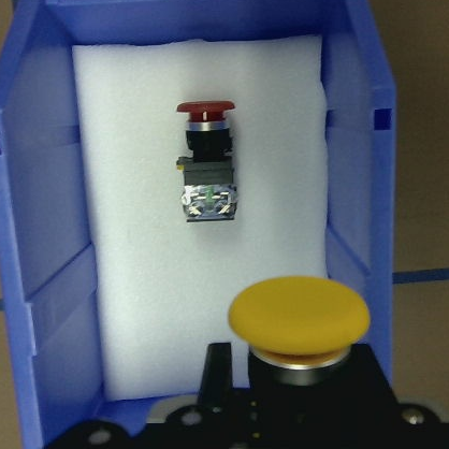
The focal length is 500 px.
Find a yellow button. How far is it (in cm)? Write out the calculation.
Location: (299, 315)
Opposite edges: (229, 315), (368, 315)
Span in the image = 368 − 229 = 139 px
Physical span ≈ 4.2 cm
Depth = focal length × physical span / span in the image = 500 × 4.2 / 139 = 15.1 cm
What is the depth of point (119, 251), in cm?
35.9
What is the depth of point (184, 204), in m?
0.329
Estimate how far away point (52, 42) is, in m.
0.302
